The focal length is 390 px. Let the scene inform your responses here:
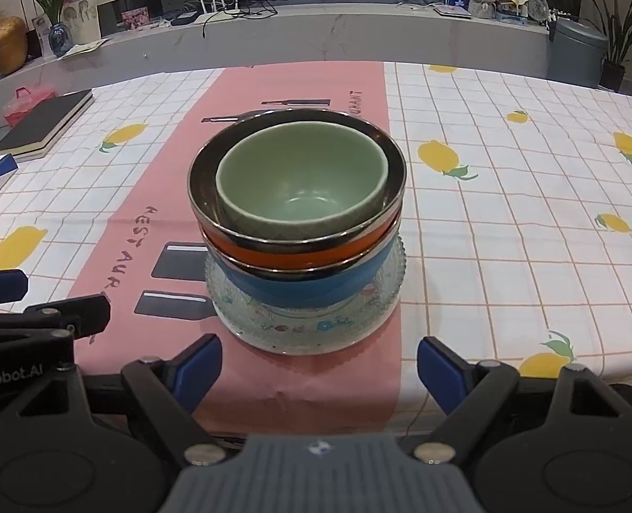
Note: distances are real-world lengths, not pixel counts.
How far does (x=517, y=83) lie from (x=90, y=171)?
0.695 meters

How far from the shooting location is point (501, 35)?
133.4 cm

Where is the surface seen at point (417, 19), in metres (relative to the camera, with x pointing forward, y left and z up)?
(1.346, -0.412, 0.966)

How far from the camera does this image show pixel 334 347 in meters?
0.249

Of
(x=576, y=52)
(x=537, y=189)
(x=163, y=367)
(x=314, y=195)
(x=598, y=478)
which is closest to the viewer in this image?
(x=598, y=478)

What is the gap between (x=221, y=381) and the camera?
0.828ft

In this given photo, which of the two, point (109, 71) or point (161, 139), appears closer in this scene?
point (161, 139)

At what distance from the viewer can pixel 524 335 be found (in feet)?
0.850

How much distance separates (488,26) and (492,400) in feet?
5.683

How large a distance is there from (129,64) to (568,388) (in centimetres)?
196.6

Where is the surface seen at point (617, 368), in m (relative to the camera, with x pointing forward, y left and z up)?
(0.231, -0.236, -0.090)

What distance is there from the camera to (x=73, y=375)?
0.249ft

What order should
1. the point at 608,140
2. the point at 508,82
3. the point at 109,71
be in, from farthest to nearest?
the point at 109,71 → the point at 508,82 → the point at 608,140

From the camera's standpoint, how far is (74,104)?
58.4cm

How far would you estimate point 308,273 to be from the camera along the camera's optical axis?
19.5 centimetres

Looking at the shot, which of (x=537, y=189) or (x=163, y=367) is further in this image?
(x=537, y=189)

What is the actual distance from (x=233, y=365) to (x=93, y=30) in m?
2.089

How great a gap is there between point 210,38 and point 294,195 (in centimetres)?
156.3

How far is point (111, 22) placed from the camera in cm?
159.2

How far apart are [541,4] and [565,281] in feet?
5.886

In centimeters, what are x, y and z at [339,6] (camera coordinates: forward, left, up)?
(146.7, -10.1, 110.0)

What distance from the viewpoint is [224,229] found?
0.612ft

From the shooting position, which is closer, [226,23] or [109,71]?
[226,23]
